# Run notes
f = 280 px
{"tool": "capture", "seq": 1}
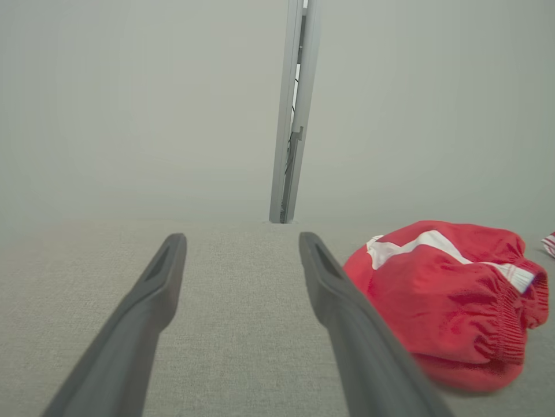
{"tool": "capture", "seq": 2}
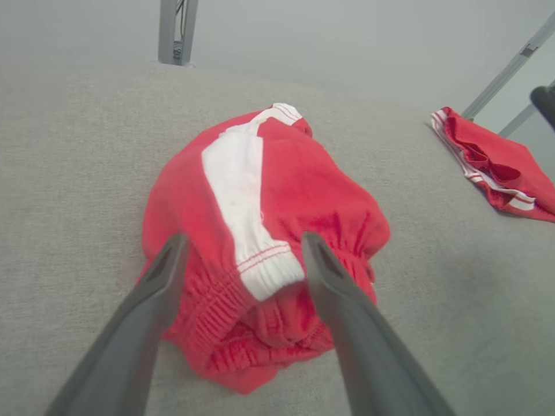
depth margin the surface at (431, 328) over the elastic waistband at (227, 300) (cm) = 13.0
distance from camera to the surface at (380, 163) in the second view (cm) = 35.7
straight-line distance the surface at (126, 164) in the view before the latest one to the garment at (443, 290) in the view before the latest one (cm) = 71.7
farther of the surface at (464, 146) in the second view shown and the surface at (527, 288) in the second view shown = surface at (464, 146) in the second view shown
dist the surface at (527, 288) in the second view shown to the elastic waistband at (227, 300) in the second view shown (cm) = 35.8
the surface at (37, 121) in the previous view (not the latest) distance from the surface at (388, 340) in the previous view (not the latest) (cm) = 85.7
